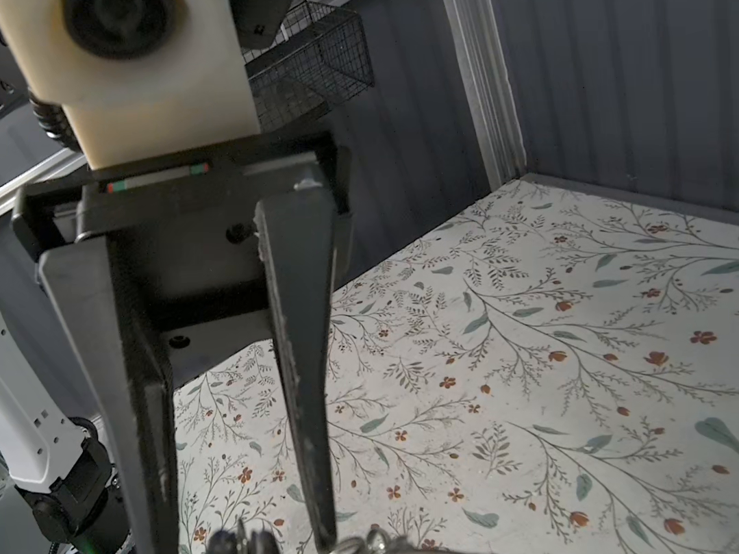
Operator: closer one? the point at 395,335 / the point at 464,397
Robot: the point at 464,397
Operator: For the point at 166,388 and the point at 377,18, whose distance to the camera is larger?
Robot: the point at 377,18
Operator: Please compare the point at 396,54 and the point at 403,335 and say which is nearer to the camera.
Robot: the point at 403,335
